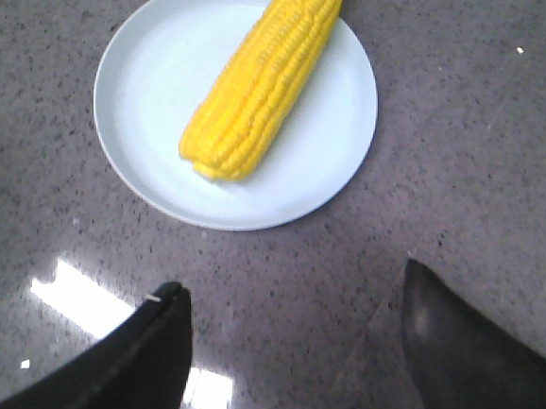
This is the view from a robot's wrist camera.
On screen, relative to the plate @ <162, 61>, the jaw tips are lower.
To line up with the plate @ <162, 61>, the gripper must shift left.
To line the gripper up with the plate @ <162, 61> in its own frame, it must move 37 mm up.
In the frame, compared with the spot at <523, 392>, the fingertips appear higher.
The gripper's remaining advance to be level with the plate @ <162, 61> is 238 mm.
